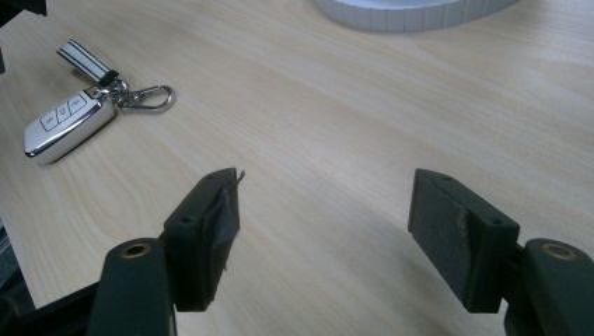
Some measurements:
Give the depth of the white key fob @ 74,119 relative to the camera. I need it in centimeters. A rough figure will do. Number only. 21
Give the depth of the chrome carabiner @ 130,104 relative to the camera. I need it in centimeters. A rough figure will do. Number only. 22
